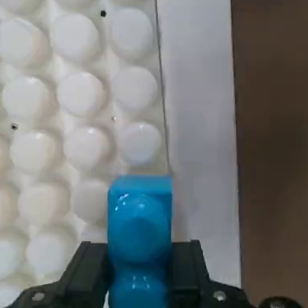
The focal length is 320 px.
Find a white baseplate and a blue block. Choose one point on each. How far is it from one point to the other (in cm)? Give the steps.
White baseplate: at (3, 112), depth ≈ 19.0 cm
Blue block: at (139, 231), depth ≈ 12.6 cm
Offset across the image ≈ 10.3 cm
Depth offset = 19.0 - 12.6 = 6.4 cm
Distance = sqrt(offset across the image^2 + depth offset^2) = sqrt(10.3^2 + 6.4^2) = 12.1 cm
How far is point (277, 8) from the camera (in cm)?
20.4
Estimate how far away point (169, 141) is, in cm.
20.9
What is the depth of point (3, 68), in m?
0.19
